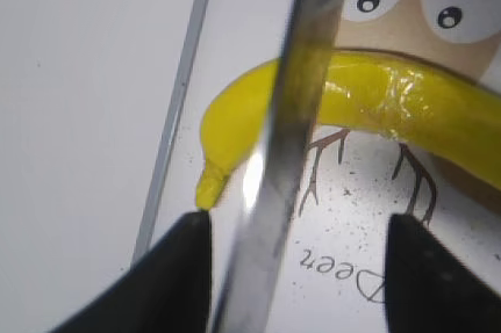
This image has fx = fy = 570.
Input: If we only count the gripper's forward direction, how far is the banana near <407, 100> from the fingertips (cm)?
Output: 12.4 centimeters
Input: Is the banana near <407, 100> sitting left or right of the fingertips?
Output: Right
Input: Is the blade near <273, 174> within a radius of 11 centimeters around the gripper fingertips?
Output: No
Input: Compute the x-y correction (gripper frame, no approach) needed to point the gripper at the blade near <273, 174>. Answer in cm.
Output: Left 1.0 centimeters, down 6.1 centimeters
